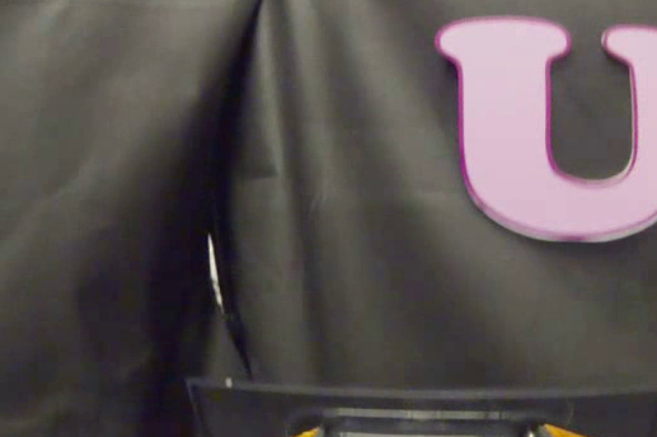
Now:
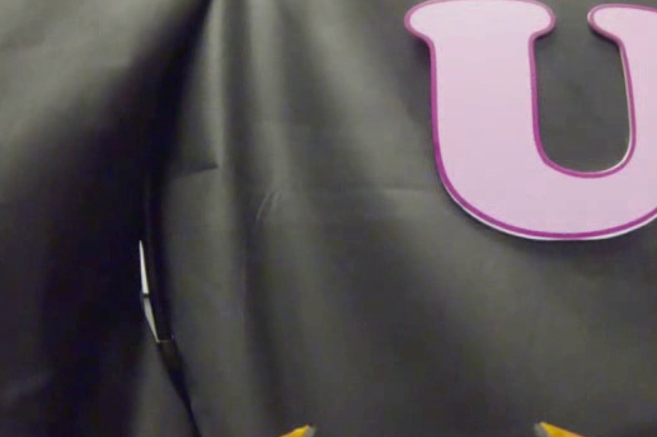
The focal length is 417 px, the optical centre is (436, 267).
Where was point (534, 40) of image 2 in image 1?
[550, 63]
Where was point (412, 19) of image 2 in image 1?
[442, 40]
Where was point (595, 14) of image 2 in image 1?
[609, 36]
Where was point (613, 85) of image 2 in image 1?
[620, 105]
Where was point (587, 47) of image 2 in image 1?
[600, 68]
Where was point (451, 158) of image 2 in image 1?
[474, 168]
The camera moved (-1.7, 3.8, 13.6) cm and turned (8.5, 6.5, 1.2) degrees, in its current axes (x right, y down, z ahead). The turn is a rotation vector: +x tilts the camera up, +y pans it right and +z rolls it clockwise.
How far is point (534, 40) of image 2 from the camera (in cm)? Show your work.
Same point in image 1: (550, 63)
Lens distortion: too large to triangulate
Depth: about 31.8 cm
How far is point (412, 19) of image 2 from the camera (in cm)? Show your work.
Same point in image 1: (442, 40)
Lens distortion: too large to triangulate
Depth: about 31.4 cm
